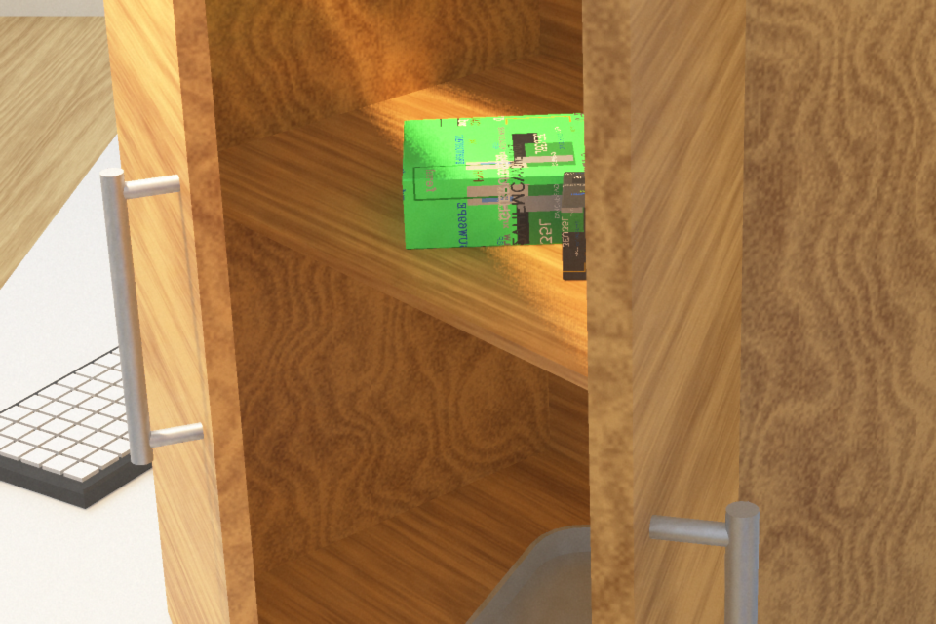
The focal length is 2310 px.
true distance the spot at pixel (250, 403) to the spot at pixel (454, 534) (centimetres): 17
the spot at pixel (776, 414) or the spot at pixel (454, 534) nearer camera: spot at pixel (776, 414)
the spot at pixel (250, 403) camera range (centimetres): 134
